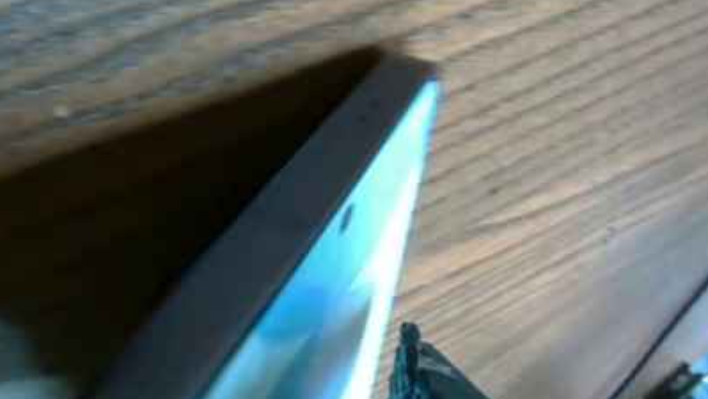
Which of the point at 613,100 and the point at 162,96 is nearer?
the point at 162,96

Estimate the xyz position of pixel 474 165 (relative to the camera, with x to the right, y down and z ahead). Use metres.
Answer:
(0.026, -0.007, 0.127)

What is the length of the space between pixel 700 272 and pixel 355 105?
35.6 centimetres

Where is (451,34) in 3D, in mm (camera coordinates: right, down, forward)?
(16, -28, 97)

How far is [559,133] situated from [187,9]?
0.106 metres

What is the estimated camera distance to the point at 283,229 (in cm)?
7.8

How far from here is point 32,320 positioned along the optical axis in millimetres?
76

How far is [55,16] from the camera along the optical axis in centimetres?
5.6

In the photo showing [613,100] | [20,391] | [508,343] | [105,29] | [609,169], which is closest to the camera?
[105,29]

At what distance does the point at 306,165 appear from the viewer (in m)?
0.082

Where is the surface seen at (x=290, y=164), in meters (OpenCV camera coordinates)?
(-0.009, -0.005, 0.083)

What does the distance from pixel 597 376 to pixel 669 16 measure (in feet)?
0.895

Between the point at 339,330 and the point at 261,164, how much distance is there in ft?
0.096

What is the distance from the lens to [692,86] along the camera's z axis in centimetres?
18.2

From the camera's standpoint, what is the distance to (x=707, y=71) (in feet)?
0.600

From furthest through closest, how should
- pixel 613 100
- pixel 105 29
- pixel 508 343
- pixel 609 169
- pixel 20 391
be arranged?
pixel 508 343 → pixel 609 169 → pixel 613 100 → pixel 20 391 → pixel 105 29

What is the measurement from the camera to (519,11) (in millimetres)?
106

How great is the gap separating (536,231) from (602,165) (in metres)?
0.027

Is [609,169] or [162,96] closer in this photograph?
[162,96]

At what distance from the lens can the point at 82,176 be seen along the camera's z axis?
2.70 inches

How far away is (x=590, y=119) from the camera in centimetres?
15.1

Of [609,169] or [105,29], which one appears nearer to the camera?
[105,29]
